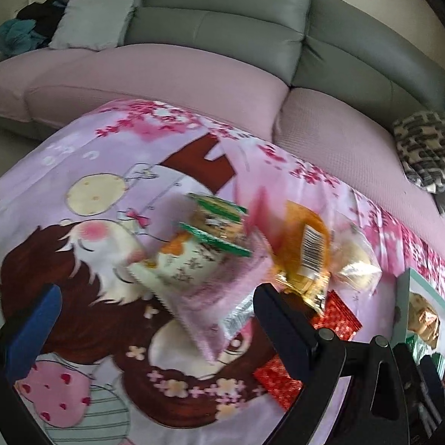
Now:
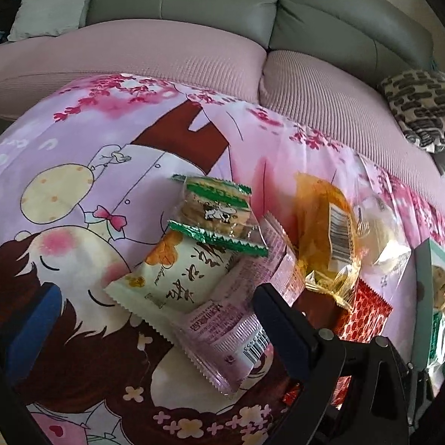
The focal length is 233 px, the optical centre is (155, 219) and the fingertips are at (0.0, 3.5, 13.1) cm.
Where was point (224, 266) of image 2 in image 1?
[218, 262]
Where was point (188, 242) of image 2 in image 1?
[193, 241]
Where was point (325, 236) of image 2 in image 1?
[298, 248]
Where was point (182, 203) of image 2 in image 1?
[192, 212]
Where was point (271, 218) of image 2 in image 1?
[258, 231]
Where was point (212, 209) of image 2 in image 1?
[211, 218]
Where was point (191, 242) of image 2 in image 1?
[195, 241]
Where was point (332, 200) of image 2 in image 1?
[311, 224]
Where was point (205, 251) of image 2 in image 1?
[205, 249]
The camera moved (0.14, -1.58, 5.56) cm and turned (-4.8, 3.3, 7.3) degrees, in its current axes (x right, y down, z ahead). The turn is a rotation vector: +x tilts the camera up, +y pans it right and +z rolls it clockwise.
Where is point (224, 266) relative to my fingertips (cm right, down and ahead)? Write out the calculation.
Match in image 1: (218, 262)
Lens distortion: small
Without the rotation = (218, 262) rotated by (4.8, -3.3, -7.3) degrees = (207, 234)
Parallax in y = 234 - 266 = -32 px
Pixels from centre = 234 - 219 = 15 px
Depth = (focal length * move down - pixels from centre * move ahead) / parallax = (233 * (-1.58) - 15 * 5.56) / (-32) = (-368.14 - 83.4) / (-32) = -451.54 / (-32) = 14.1 cm
Right of the camera ≈ 4.3 cm
Down from the camera ≈ 3.0 cm
Offset = (right, down, depth) - fingertips = (4.3, 3.0, 14.1) - (0.0, 3.5, 13.1) = (4.3, -0.5, 1.0) cm
If I closed now, would that point be between the fingertips? maybe
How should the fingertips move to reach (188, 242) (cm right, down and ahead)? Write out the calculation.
Match in image 1: (193, 241)
Lens distortion: small
Without the rotation = (193, 241) rotated by (4.8, -3.3, -7.3) degrees = (180, 217)
Parallax in y = 217 - 242 = -25 px
Pixels from centre = 217 - 219 = -2 px
Depth = (focal length * move down - pixels from centre * move ahead) / parallax = (233 * (-1.58) - (-2) * 5.56) / (-25) = (-368.14 - (-11.12)) / (-25) = -357.02 / (-25) = 14.3 cm
Right of the camera = (x - centre x) * depth / focal length = (188 - 155) * 14.3 / 233 = 2.0 cm
Down from the camera = (y - centre y) * depth / focal length = (242 - 219) * 14.3 / 233 = 1.4 cm
Offset = (right, down, depth) - fingertips = (2.0, 1.4, 14.3) - (0.0, 3.5, 13.1) = (2.0, -2.1, 1.2) cm
If I closed now, would that point be between the fingertips? no
